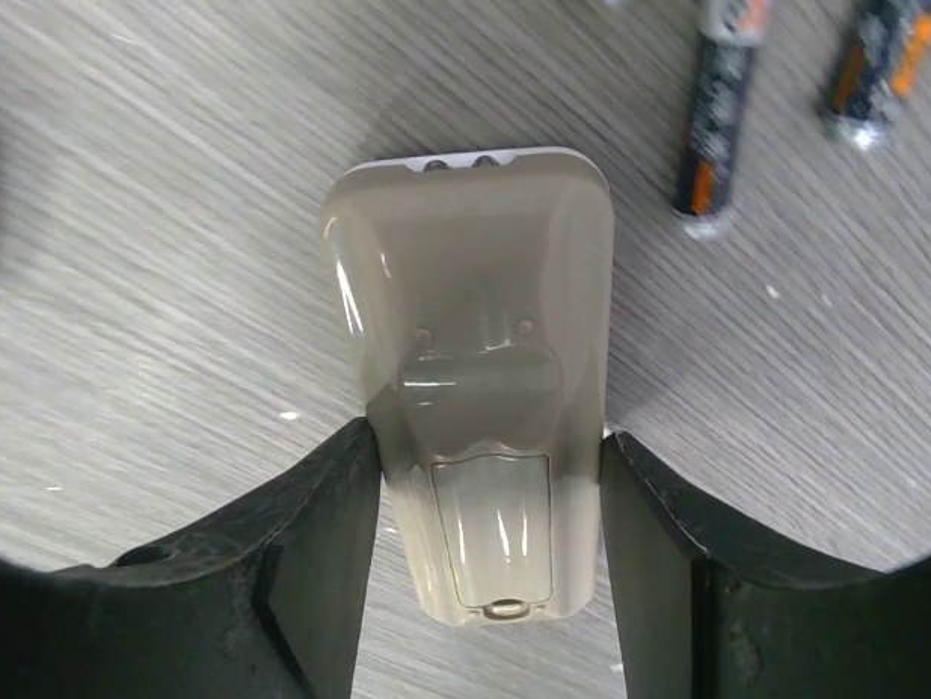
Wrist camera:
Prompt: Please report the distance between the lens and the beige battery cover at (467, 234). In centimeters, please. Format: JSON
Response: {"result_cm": 10.7}

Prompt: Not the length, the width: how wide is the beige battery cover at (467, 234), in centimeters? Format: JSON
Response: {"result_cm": 4.7}

